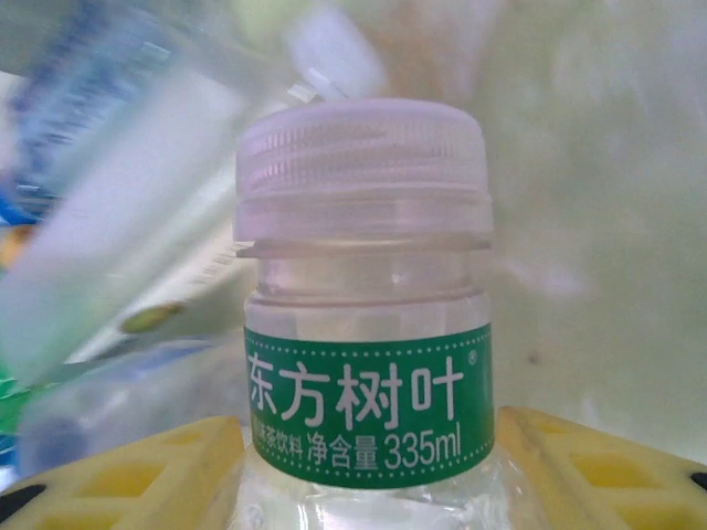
Report the depth value at the white cap located at (363, 166). Spell it out. Answer: seven centimetres
Determine whether point (317, 250) is located at a distance greater than 13 centimetres from the camera. Write 1 for yes and 0 for no. Answer: 0
Is point (635, 351) nearer to the camera than point (32, 261), or the other way round? Answer: point (635, 351)
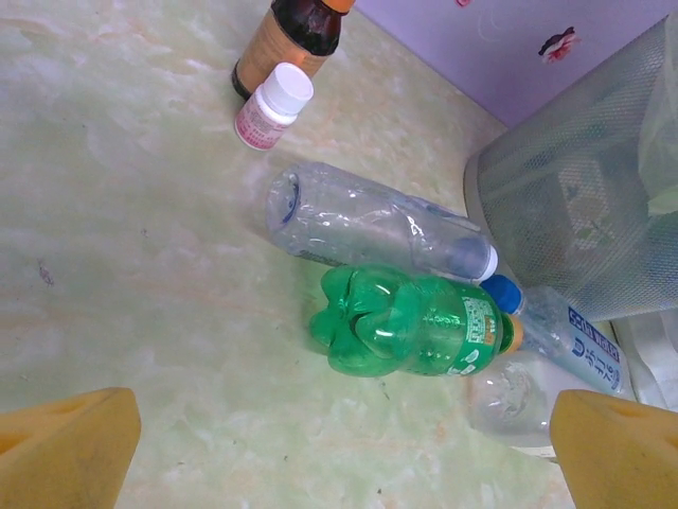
Report the depth value at the green bottle located at (408, 323). Spell it out. Answer: twenty-one centimetres
Determine whether the blue-labelled bottle located at (566, 335) is located at a distance greater than 20 centimetres from the camera. Write 1 for yes and 0 for no. Answer: 1
Is point (388, 164) nearer to the camera than point (364, 487), or the other way round? Answer: point (364, 487)
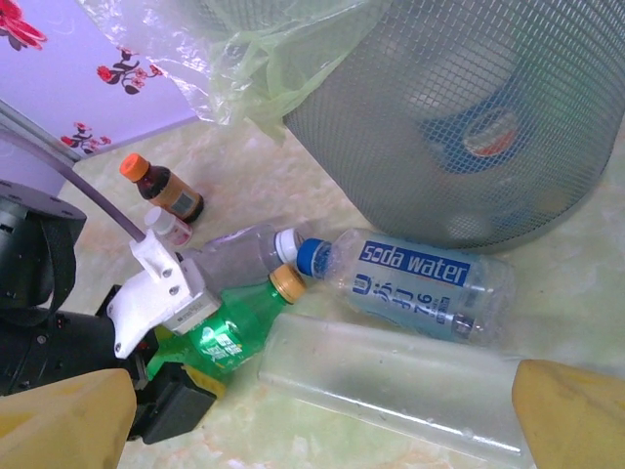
Report the depth value at point (386, 206). Spell it out. Answer: twenty-seven centimetres
Determine whether the green bottle located at (229, 337) is located at a distance greater than 16 centimetres from the camera. Write 1 for yes and 0 for no. Answer: 1
Is the brown orange-capped bottle located at (167, 191) nearer to the camera than the bin located at (391, 98), or the other way round? Answer: the bin
